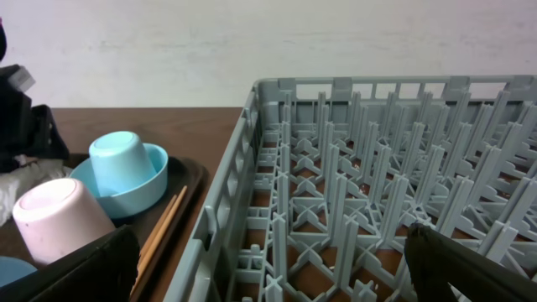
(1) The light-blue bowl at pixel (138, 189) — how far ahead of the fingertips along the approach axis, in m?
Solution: 0.199 m.
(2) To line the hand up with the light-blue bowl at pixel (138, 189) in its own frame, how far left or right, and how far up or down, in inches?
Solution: Left by 6.0 in and down by 4.1 in.
